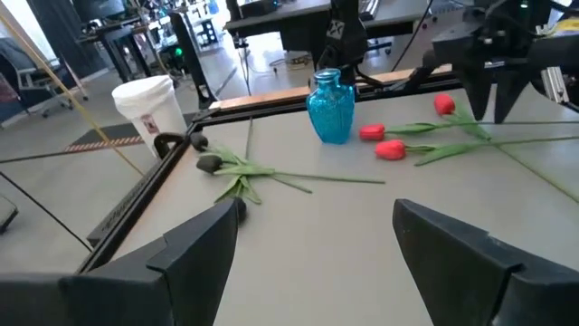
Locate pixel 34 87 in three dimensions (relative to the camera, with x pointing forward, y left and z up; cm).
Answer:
(415.3, 368.4, 112.6)

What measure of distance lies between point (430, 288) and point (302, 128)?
1.762ft

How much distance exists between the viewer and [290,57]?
3.686 m

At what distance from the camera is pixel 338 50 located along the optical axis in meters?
0.578

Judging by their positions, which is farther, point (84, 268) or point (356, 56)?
point (356, 56)

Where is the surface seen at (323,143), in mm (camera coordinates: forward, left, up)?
(552, -59, 42)

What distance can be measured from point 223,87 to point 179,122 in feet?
4.207

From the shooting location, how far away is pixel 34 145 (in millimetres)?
3322

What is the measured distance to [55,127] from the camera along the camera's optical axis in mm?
3728

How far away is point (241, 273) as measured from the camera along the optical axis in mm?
351

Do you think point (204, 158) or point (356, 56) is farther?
point (356, 56)

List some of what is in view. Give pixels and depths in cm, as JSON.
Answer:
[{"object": "blue vase", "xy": [332, 106], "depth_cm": 50.1}]

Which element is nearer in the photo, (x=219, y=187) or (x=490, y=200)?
(x=490, y=200)

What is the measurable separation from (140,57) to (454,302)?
4713mm

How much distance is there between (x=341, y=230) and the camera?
1.226ft

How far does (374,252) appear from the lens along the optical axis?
33.7 centimetres

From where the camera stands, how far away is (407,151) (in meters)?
0.477

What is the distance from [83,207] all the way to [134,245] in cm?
211.6
